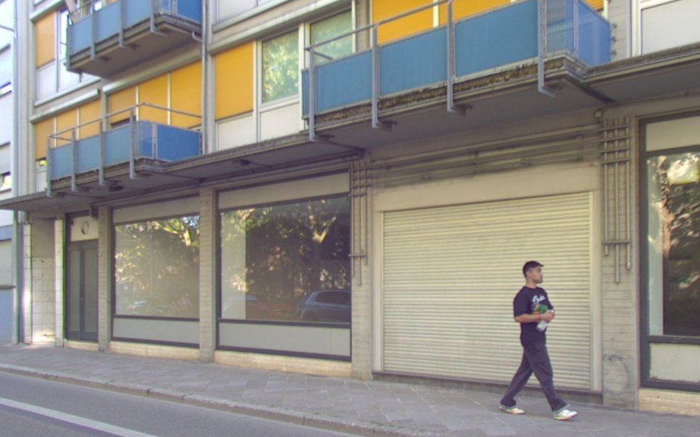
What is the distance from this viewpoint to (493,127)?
363 inches

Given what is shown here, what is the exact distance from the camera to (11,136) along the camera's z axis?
763 inches

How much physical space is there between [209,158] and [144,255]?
18.6 ft

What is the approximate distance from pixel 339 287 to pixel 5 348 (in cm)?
996

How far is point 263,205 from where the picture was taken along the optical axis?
1223 cm

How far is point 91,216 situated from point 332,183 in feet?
25.1

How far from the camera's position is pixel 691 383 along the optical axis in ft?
24.2

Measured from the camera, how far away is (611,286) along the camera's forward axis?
7984 mm

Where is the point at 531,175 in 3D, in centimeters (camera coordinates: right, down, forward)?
(238, -54, 887)

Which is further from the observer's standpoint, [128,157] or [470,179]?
[128,157]

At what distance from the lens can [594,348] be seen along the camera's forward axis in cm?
814

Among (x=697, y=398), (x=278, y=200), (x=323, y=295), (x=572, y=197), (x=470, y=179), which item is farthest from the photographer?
(x=323, y=295)

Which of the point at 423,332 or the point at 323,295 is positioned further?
the point at 323,295

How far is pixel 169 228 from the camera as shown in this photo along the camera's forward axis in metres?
16.2

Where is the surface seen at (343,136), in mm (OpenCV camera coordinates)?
(-88, -1124, 9635)

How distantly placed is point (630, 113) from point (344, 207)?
5658 millimetres

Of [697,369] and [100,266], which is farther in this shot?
[100,266]

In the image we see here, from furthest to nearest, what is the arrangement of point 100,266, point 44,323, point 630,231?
point 44,323
point 100,266
point 630,231

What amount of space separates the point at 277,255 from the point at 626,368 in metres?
13.2

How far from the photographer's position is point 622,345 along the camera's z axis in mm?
7858

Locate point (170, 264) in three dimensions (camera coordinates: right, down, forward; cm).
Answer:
(-458, 115, 1693)

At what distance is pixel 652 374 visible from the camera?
25.2 ft

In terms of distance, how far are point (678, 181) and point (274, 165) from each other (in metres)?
6.52
